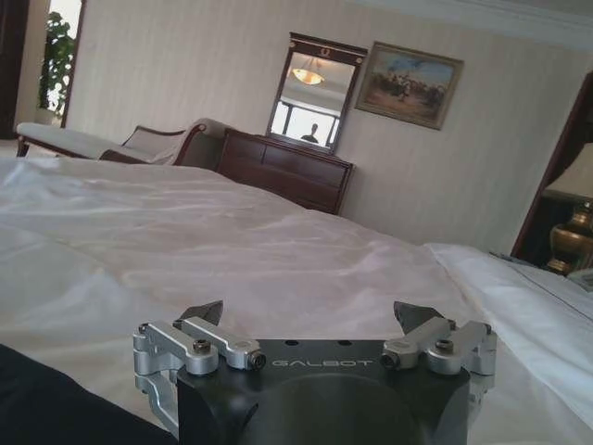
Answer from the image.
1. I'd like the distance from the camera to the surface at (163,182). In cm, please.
116.5 centimeters.
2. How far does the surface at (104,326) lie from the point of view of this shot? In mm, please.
356 millimeters.
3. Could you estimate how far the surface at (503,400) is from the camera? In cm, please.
42.6 centimeters.
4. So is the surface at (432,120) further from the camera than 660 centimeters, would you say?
No.
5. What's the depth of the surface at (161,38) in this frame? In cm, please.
371.6 centimeters.
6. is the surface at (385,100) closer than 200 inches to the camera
Yes.
